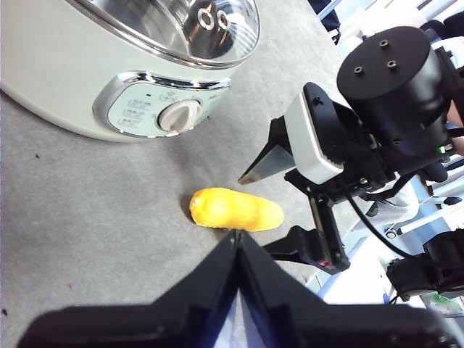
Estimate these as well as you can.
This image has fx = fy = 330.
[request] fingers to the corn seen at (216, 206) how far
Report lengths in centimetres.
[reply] 20.4 cm.
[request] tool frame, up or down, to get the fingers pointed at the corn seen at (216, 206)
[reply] Down.
